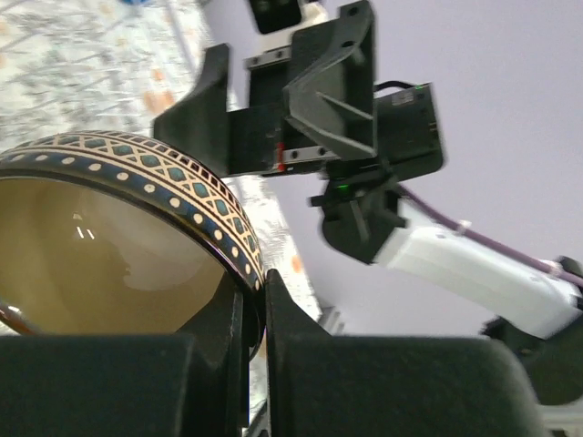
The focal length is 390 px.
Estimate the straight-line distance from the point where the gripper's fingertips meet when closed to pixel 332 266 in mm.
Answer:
749

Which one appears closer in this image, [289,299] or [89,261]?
[289,299]

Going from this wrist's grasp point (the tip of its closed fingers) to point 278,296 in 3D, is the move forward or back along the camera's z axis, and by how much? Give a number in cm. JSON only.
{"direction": "back", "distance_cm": 4.0}

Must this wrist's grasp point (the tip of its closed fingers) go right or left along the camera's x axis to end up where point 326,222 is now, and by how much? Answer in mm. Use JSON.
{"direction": "right", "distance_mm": 45}

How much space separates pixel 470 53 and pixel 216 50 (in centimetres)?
55.3

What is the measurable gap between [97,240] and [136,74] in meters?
0.46

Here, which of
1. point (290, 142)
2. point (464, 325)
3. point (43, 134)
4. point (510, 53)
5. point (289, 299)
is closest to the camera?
point (289, 299)

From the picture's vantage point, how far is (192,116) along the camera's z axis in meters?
0.25

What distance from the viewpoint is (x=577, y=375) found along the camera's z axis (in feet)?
1.27

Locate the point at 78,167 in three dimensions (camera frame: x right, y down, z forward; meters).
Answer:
(-0.055, -0.013, 0.097)

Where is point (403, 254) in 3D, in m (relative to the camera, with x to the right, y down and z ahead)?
(0.106, 0.034, 0.382)

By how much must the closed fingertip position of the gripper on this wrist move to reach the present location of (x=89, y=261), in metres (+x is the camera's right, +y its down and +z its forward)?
(-0.072, -0.002, 0.011)

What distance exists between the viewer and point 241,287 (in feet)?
0.37

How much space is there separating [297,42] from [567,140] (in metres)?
0.59

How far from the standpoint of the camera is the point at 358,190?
35.7 cm

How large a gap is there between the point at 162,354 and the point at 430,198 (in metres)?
0.79

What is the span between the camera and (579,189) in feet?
2.25

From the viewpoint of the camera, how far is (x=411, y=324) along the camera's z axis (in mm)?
868

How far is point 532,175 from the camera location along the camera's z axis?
2.314 feet

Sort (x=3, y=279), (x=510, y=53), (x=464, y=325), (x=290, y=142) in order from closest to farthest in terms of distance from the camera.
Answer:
1. (x=3, y=279)
2. (x=290, y=142)
3. (x=510, y=53)
4. (x=464, y=325)

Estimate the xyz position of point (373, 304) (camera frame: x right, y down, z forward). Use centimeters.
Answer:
(18.1, 19.1, 88.2)

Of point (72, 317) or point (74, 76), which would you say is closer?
point (72, 317)

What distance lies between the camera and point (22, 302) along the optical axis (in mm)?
149

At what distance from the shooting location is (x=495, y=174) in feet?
2.38

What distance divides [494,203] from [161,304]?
717 mm

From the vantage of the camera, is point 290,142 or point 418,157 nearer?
point 290,142

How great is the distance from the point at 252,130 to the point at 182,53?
1.499 ft
